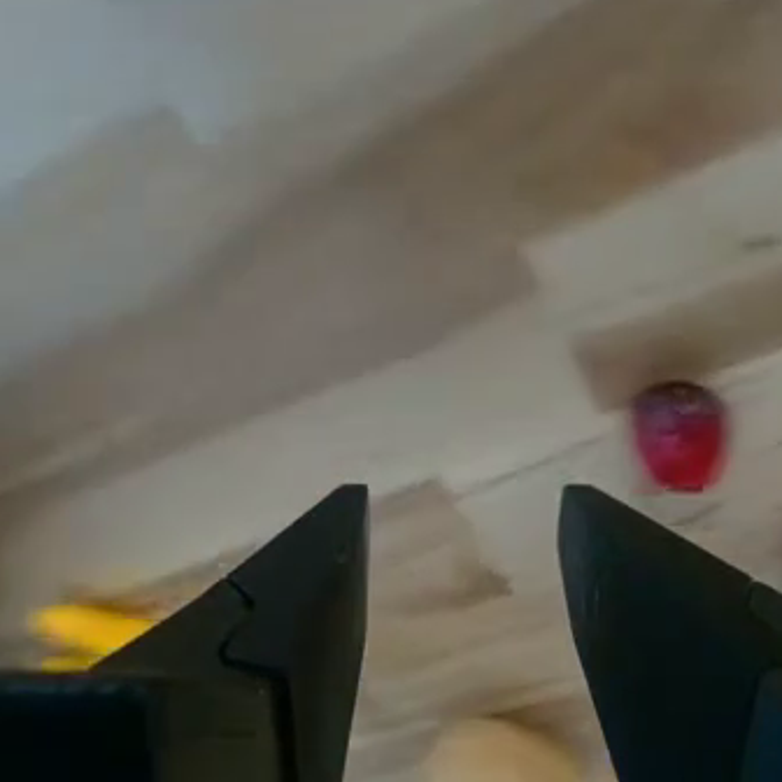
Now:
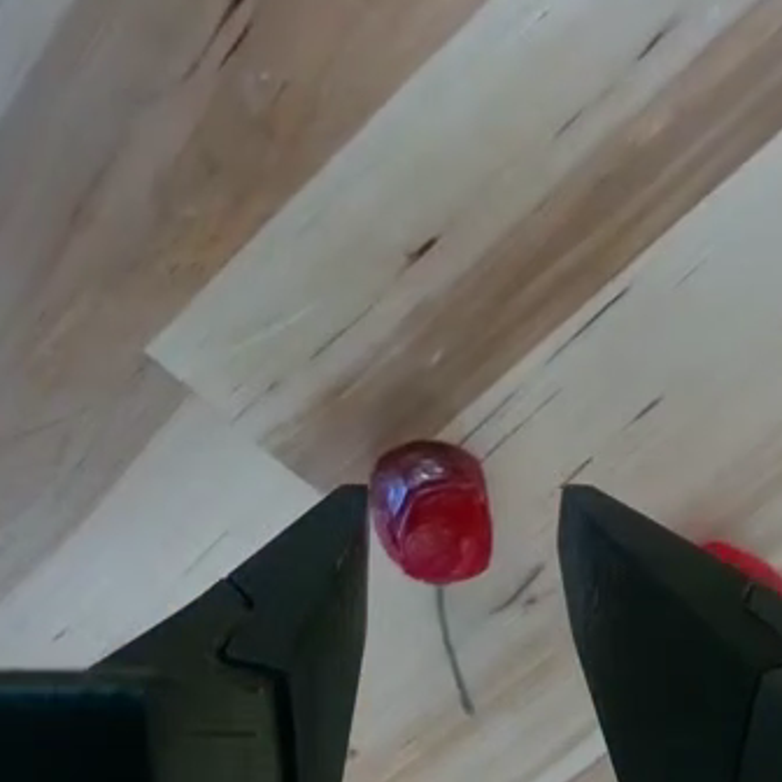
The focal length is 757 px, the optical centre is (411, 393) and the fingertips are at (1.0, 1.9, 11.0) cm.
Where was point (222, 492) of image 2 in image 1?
[523, 369]
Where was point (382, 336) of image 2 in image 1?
[699, 296]
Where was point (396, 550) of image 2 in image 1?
[656, 455]
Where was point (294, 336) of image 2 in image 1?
[633, 275]
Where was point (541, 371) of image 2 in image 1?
out of view
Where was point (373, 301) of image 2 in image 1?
[700, 270]
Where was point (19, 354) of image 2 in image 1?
[433, 218]
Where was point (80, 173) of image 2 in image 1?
[547, 103]
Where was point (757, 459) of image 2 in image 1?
out of view
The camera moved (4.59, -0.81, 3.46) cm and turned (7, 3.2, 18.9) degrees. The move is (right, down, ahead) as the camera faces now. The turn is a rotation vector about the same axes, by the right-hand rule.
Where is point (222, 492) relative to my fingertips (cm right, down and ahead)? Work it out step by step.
In image 1: (523, 369)
Lens distortion: small
Corrected for the turn = (523, 369) rotated by (-7, -3.2, -18.9) degrees = (482, 432)
Disparity in x = 482 - 222 = 260 px
Pixels from centre = 482 - 411 = 71 px
Depth = (focal length * move right - pixels from centre * move ahead) / disparity = (757 * 4.59 - 71 * 3.46) / 260 = (3474.63 - 245.66) / 260 = 3228.97 / 260 = 12.4 cm
Right of the camera = (x - centre x) * depth / focal length = (222 - 411) * 12.4 / 757 = -3.1 cm
Down from the camera = (y - centre y) * depth / focal length = (492 - 393) * 12.4 / 757 = 1.6 cm
Offset = (right, down, depth) - fingertips = (-3.1, 1.6, 12.4) - (1.0, 1.9, 11.0) = (-4.1, -0.3, 1.4) cm
Between the fingers? maybe
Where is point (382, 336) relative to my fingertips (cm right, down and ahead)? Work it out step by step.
In image 1: (699, 296)
Lens distortion: small
Corrected for the turn = (699, 296) rotated by (-7, -3.2, -18.9) degrees = (618, 310)
Disparity in x = 618 - 382 = 236 px
Pixels from centre = 618 - 411 = 207 px
Depth = (focal length * move right - pixels from centre * move ahead) / disparity = (757 * 4.59 - 207 * 3.46) / 236 = (3474.63 - 716.22) / 236 = 2758.41 / 236 = 11.7 cm
Right of the camera = (x - centre x) * depth / focal length = (382 - 411) * 11.7 / 757 = -0.4 cm
Down from the camera = (y - centre y) * depth / focal length = (336 - 393) * 11.7 / 757 = -0.9 cm
Offset = (right, down, depth) - fingertips = (-0.4, -0.9, 11.7) - (1.0, 1.9, 11.0) = (-1.4, -2.8, 0.7) cm
Between the fingers? no
